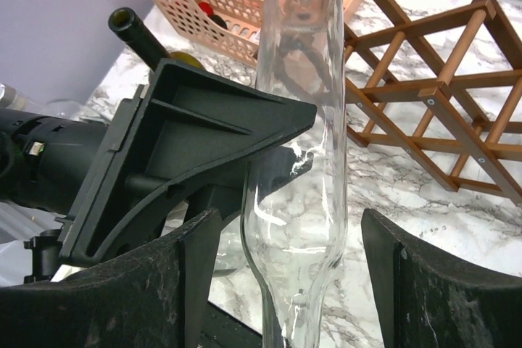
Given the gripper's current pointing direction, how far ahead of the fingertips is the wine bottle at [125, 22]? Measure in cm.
~23.4 cm.

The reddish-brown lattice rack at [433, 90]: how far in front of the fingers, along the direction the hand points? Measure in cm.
~16.8 cm.

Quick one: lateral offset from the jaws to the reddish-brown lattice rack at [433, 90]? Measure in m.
Right: 0.127 m.

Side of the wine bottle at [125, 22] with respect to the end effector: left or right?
Left.

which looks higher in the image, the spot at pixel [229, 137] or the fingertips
The spot at pixel [229, 137].

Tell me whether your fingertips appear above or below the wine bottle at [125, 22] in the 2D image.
Below.

